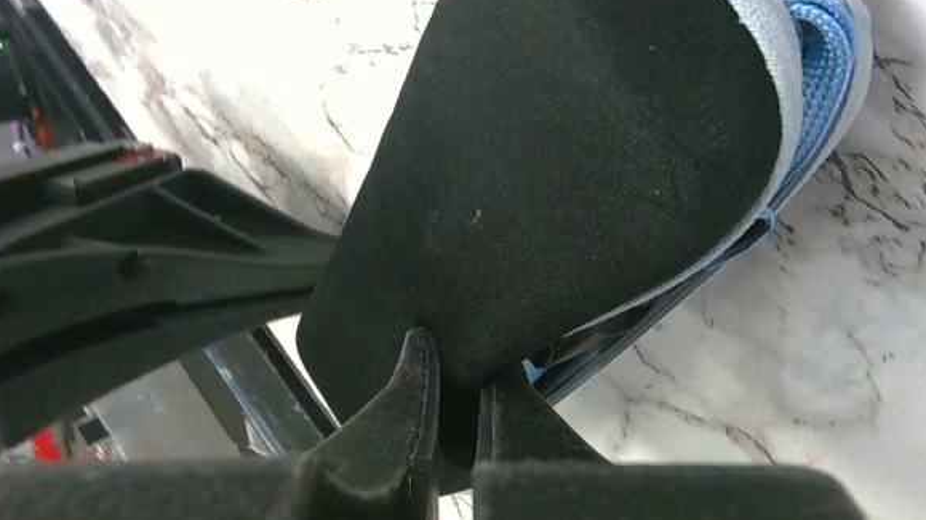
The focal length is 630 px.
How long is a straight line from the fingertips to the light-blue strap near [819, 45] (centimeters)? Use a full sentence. Distance from the claw tips to the light-blue strap near [819, 45] is estimated at 9.3 centimeters.
